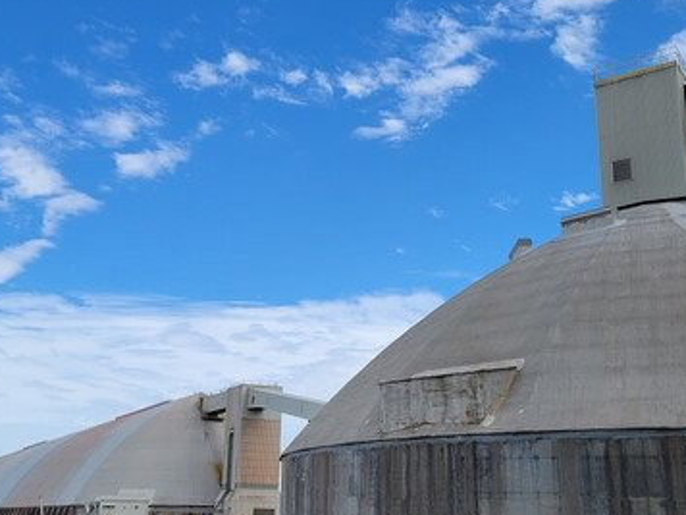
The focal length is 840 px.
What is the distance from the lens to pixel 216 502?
78498 millimetres

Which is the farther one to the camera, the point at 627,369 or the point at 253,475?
the point at 253,475

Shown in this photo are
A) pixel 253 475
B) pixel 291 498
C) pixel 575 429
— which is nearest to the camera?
pixel 575 429

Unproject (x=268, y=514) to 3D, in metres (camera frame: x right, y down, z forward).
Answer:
(-6.92, 23.90, 77.49)

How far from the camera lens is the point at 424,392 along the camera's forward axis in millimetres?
30002

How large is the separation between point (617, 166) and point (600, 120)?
2.64 meters

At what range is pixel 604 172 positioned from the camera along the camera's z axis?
42.4m

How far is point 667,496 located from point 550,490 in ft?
11.2

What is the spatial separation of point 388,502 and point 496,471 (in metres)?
4.61

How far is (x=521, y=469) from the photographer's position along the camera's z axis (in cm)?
2647

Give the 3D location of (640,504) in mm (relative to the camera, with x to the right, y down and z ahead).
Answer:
(8712, 7230, 24481)

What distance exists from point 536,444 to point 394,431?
5.84 m

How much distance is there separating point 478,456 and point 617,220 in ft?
56.2

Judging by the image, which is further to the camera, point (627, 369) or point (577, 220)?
point (577, 220)

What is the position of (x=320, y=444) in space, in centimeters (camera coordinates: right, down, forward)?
(-90, 756, 3363)

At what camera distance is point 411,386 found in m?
30.4

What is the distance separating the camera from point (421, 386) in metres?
30.1

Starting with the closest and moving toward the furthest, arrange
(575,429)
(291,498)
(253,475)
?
(575,429) → (291,498) → (253,475)

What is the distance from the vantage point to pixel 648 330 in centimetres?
2858

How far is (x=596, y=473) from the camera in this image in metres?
25.1

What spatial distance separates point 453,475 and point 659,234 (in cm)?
1482

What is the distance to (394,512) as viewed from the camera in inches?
1152
